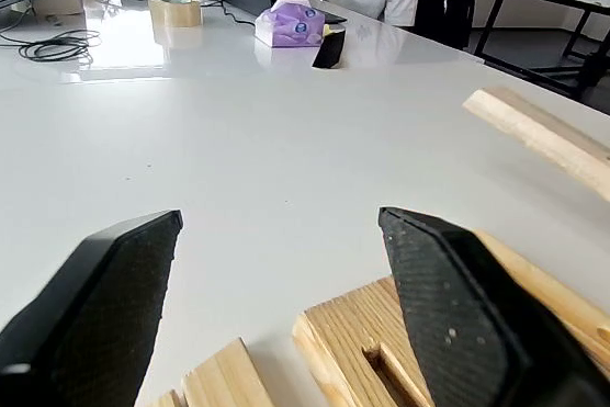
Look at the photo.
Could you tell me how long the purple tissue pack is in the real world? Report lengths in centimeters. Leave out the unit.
14.2

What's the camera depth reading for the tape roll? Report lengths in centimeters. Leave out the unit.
72.8

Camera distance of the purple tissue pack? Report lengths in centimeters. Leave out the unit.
65.6

